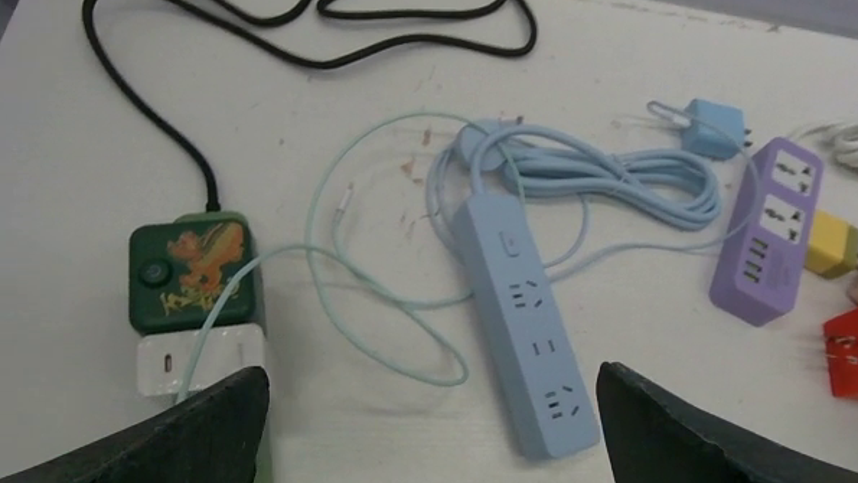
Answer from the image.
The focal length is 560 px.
[request] If this photo were flipped horizontally, left to right, would the blue power strip seen at x=527, y=320 be on the left or right side of the white adapter seen at x=205, y=364?
[reply] left
[request] After a left-right flip of the picture, where would the dark green cube plug seen at x=189, y=274 sit relative to the blue power strip seen at x=527, y=320: right or left?
[reply] right
[request] If you cut the picture in two and binned the half with the white adapter seen at x=205, y=364, which half, left or right, did you bin?
[reply] left
[request] Plotting raw top-origin pixel (x, y) centers on a standard y-up chart, which point sits nearer the chart's bottom, the white adapter seen at x=205, y=364 or the dark green cube plug seen at x=189, y=274?
[reply] the dark green cube plug
